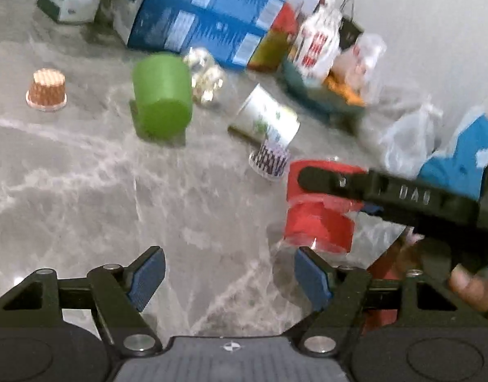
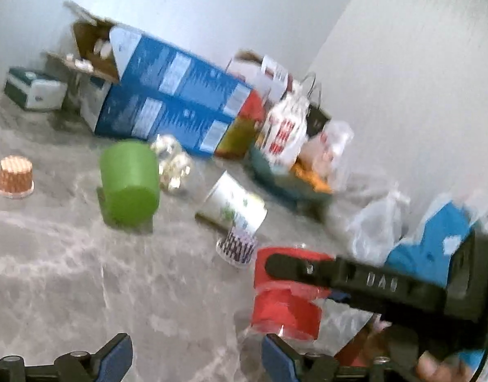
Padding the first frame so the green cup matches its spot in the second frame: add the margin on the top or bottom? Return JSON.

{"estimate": "top"}

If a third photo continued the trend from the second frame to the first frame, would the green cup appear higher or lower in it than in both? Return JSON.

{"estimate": "higher"}

